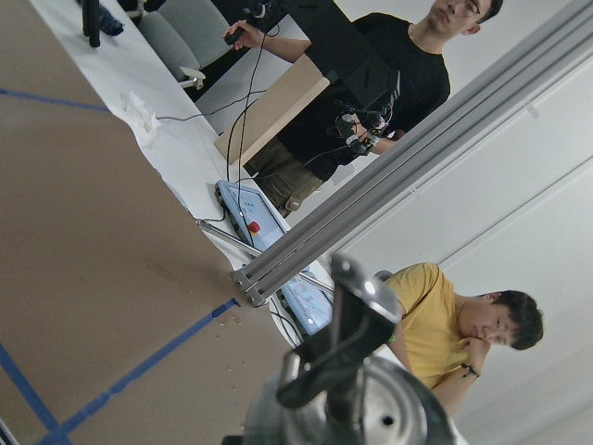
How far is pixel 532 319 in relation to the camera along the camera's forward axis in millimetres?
1464

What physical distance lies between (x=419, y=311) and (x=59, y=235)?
1300 millimetres

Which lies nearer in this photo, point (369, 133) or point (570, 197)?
point (369, 133)

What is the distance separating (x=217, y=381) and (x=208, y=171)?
76.2 centimetres

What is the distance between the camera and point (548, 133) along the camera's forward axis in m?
2.29

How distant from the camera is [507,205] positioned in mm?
2384

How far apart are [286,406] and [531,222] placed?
2.52 metres

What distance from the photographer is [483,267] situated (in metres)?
2.46

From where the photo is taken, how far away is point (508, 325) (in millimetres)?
1473

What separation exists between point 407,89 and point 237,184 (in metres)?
0.74

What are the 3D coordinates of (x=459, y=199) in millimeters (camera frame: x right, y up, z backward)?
(920, 121, -2442)

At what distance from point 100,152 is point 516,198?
2.29m

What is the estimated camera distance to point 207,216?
1.01 meters

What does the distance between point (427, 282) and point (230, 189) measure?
846 millimetres

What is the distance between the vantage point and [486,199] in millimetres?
2405

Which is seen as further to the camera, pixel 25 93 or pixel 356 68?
pixel 356 68

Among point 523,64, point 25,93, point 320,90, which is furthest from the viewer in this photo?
point 320,90

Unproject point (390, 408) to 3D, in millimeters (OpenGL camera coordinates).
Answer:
(44, -90, -205)

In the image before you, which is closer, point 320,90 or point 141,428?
point 141,428

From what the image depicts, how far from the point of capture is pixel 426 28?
1.52 meters

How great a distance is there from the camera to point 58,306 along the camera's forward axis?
1.379 ft

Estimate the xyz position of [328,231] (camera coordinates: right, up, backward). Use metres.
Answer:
(0.046, -0.015, -0.639)

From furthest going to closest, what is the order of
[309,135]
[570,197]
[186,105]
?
[570,197]
[309,135]
[186,105]
